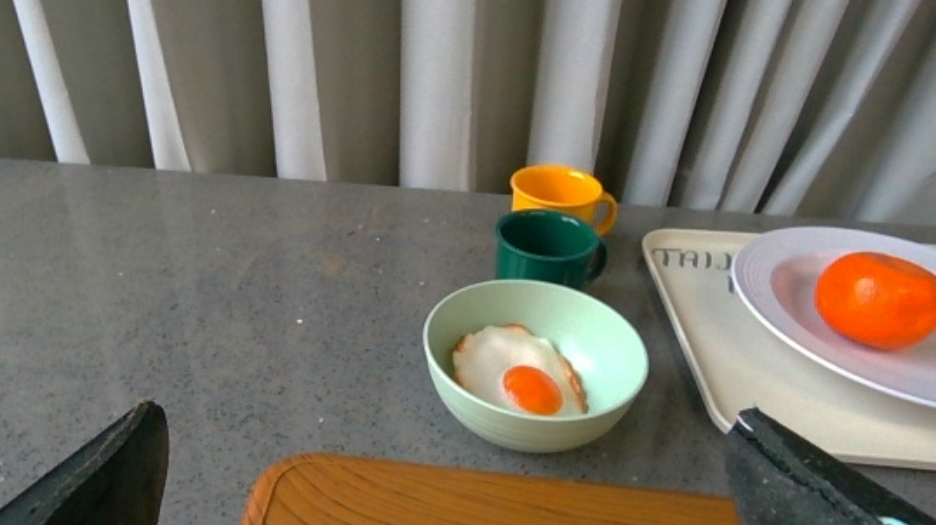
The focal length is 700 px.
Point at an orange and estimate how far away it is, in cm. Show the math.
Location: (875, 298)
Edges: (875, 252), (875, 346)
Size in the image = 346 − 252 = 94 px
True size ≈ 6.5 cm
Depth = focal length × true size / size in the image = 700 × 6.5 / 94 = 48.4 cm
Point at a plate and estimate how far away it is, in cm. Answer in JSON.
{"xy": [775, 270], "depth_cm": 54.2}
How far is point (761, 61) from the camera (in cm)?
58.3
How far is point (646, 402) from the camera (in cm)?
44.1
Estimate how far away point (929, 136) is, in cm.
60.9
